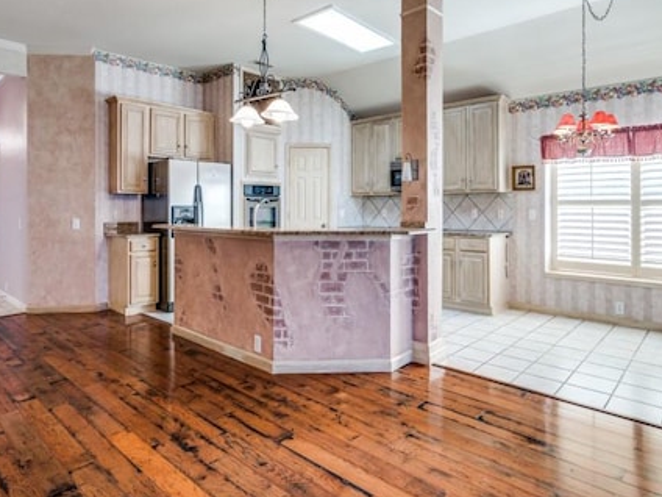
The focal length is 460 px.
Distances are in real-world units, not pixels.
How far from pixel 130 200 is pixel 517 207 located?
184 inches

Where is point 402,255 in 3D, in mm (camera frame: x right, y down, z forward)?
(531, 37, 3436)

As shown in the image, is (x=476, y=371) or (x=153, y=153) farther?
(x=153, y=153)

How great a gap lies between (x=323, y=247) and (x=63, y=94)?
384 cm

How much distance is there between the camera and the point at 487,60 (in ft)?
16.0

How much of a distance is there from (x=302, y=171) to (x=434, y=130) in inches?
125

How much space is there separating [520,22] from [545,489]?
395 centimetres

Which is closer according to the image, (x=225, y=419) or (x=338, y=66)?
(x=225, y=419)

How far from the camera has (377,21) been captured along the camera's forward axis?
416 centimetres

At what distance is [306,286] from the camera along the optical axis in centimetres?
333

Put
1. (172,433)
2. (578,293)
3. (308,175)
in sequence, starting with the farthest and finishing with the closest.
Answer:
(308,175) > (578,293) > (172,433)

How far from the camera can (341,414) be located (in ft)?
9.10

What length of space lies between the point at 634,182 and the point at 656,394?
2.57m

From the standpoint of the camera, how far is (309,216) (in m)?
6.45

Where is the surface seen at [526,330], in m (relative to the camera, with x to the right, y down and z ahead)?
(1.96, 0.80, 4.69)

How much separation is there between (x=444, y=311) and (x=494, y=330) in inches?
35.4

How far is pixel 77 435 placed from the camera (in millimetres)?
2515

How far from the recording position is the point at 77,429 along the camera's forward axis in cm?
258

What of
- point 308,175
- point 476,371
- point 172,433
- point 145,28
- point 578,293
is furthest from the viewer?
point 308,175

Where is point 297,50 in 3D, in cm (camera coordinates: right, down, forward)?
(-38, -227, 500)

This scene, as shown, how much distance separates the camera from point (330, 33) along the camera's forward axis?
442cm

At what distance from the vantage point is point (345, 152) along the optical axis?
22.1 feet

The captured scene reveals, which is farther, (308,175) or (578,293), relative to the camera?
(308,175)
